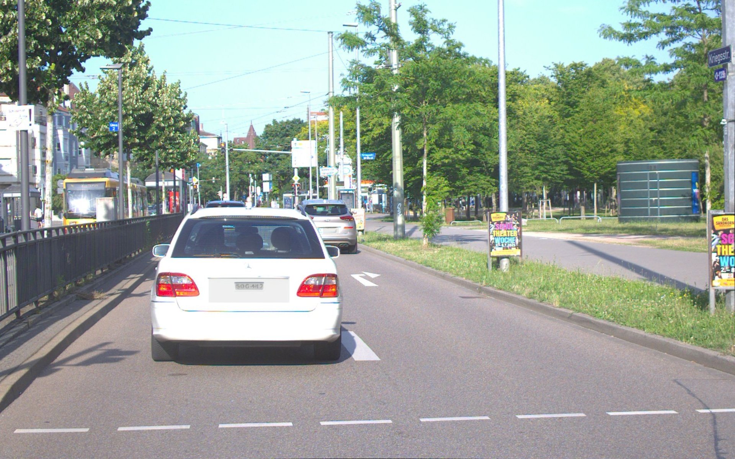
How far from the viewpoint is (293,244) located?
1134 cm

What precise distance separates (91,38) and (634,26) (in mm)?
17707

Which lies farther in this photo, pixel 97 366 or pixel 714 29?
pixel 714 29

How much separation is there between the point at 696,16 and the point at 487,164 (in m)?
46.1

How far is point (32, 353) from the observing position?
39.6ft

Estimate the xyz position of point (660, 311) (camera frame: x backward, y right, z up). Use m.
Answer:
(-15.98, 3.60, -1.05)

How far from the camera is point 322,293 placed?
37.1 feet

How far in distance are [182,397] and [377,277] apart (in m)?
16.8

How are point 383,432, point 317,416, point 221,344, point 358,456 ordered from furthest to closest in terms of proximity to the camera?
1. point 221,344
2. point 317,416
3. point 383,432
4. point 358,456

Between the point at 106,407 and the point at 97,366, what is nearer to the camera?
the point at 106,407

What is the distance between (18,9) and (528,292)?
8.83 m

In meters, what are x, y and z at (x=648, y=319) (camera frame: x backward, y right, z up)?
(-15.52, 3.35, -1.12)

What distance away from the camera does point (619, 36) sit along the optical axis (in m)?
35.3

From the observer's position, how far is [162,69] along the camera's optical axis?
132ft

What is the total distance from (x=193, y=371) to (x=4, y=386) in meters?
2.02

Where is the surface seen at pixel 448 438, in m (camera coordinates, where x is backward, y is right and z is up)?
(-8.50, 0.54, -1.38)

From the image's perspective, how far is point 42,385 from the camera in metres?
11.0

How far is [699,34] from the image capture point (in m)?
34.1

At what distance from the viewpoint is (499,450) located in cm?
817

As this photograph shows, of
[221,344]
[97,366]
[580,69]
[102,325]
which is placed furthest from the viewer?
[580,69]

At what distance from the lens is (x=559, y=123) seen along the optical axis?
75.0m

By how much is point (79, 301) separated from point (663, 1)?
22.0 meters
